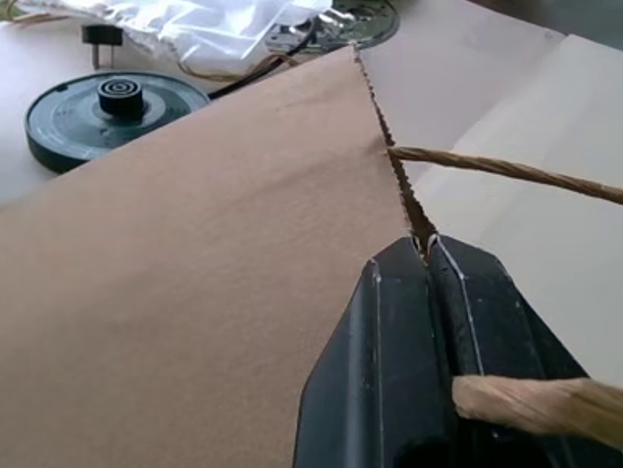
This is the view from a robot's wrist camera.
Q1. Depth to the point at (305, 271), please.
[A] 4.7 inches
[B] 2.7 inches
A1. [A] 4.7 inches

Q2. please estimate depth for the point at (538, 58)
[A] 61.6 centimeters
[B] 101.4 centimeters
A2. [A] 61.6 centimeters

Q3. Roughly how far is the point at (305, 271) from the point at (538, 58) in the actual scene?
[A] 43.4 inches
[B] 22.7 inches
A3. [B] 22.7 inches

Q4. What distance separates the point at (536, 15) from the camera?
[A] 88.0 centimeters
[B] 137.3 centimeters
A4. [A] 88.0 centimeters

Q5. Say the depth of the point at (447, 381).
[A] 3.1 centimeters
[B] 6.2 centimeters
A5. [B] 6.2 centimeters

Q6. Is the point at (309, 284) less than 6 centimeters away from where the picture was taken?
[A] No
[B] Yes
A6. [A] No

